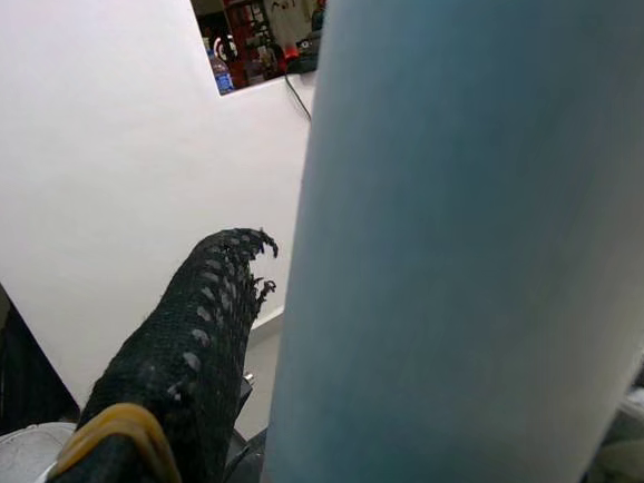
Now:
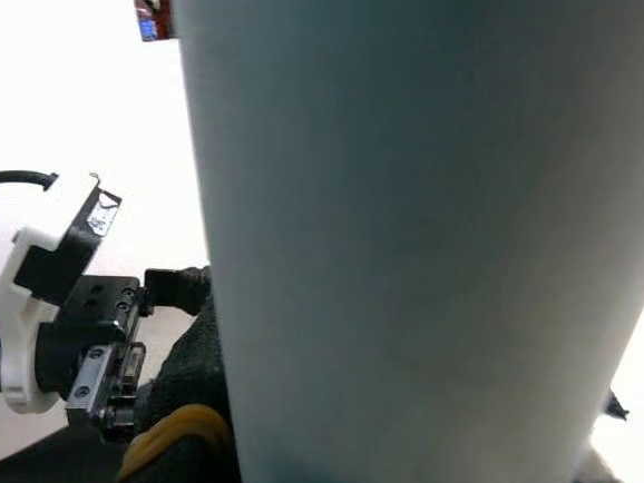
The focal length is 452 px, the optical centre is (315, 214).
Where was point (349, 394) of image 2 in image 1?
out of view
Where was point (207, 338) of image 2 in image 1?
on the gripper
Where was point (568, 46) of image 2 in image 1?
out of view
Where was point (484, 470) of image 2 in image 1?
out of view
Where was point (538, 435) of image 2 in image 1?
out of view
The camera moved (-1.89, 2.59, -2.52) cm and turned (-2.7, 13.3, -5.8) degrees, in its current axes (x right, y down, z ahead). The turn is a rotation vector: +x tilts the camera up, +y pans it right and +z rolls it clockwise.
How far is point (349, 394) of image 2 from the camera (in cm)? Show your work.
Same point in image 1: out of view, so can't triangulate
Depth: about 5.4 cm
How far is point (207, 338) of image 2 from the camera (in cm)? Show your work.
Same point in image 1: it moves with the camera, so can't triangulate
Depth: about 7.6 cm
